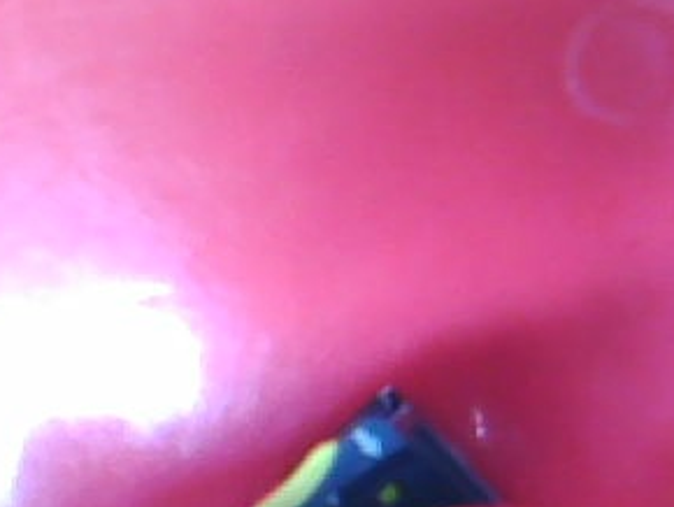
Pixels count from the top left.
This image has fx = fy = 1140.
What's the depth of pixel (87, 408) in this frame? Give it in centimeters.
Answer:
15.5 cm
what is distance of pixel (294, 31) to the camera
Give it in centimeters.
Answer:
16.0 cm
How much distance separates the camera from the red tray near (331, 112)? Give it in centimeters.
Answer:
16.0 cm
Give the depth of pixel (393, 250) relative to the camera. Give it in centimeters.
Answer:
15.9 cm
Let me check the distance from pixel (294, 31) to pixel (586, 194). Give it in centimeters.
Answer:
4.6 cm
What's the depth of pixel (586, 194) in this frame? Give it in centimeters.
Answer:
16.1 cm
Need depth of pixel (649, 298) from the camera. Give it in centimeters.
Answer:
16.2 cm
